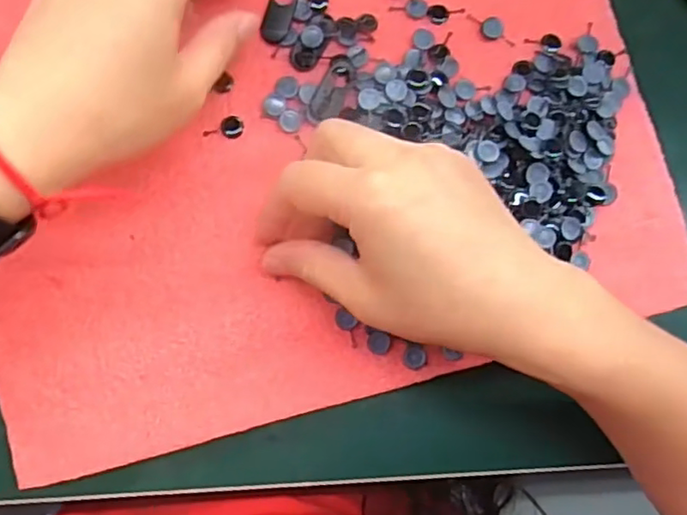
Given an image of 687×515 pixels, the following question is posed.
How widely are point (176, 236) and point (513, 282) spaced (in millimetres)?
154

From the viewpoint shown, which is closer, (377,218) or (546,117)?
(377,218)

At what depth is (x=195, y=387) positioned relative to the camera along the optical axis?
0.279 meters

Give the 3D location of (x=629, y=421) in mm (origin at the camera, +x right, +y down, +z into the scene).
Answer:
(119, 69, 267)

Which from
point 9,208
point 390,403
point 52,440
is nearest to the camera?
point 9,208

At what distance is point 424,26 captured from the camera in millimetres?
325

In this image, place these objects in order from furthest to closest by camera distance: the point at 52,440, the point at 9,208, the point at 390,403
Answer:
the point at 390,403 → the point at 52,440 → the point at 9,208

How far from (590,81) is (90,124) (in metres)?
0.244

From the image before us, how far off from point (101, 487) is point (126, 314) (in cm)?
7.8

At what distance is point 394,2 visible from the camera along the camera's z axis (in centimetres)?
32.5

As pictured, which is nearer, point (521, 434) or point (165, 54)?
point (165, 54)

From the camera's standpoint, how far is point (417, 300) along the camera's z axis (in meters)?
0.231

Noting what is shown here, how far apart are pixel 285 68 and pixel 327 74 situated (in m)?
0.021

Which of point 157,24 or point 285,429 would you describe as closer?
point 157,24

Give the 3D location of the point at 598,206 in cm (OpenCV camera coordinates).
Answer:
(12.7, -2.5, 32.2)

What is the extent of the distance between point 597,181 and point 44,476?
0.296 meters

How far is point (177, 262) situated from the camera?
287 mm

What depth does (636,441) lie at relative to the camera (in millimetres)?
277

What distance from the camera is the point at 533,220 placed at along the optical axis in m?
0.308

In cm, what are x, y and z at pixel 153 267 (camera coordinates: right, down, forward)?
(-8.9, 0.5, 28.5)

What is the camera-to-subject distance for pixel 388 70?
314mm

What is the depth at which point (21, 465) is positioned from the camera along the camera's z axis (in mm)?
262

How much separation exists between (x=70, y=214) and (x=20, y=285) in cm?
4.0
